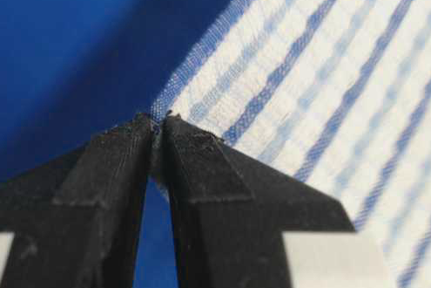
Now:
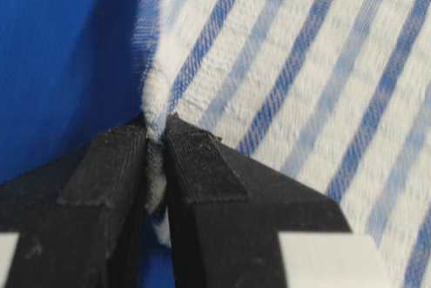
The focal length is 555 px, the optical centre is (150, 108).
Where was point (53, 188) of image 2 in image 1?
on the gripper
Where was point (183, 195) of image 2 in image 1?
on the gripper
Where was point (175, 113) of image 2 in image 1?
moved
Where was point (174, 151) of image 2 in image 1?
on the gripper
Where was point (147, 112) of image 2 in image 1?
moved
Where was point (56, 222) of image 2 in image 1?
on the gripper
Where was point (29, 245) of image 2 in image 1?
on the gripper
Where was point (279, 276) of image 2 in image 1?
on the gripper
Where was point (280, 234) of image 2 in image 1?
on the gripper
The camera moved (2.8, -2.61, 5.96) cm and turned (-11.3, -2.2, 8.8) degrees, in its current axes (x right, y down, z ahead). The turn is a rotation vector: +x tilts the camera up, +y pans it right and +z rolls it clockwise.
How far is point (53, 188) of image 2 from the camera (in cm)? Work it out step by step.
Match in image 1: it moves with the camera, so can't triangulate
Depth ≈ 9.6 cm
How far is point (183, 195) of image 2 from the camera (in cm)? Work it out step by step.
Match in image 1: it moves with the camera, so can't triangulate
Depth ≈ 9.1 cm
